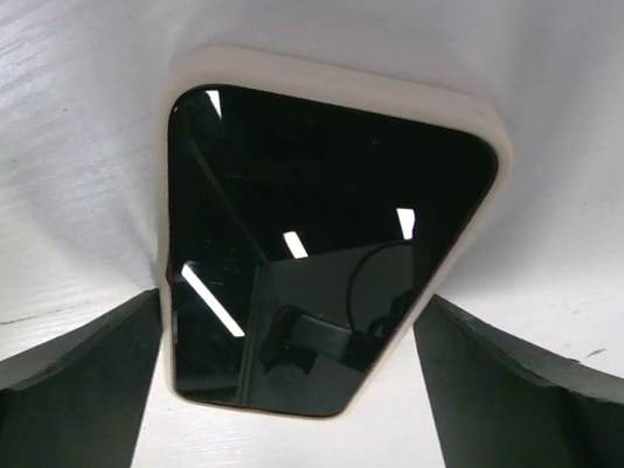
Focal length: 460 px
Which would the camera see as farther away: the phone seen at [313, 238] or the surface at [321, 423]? The surface at [321, 423]
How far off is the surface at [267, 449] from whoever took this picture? 0.251 metres
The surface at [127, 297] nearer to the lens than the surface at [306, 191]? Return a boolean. False
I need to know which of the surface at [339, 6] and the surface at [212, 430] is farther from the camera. The surface at [212, 430]
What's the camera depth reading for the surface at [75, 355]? 0.088 metres
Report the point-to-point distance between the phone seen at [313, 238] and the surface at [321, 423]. 0.135 metres
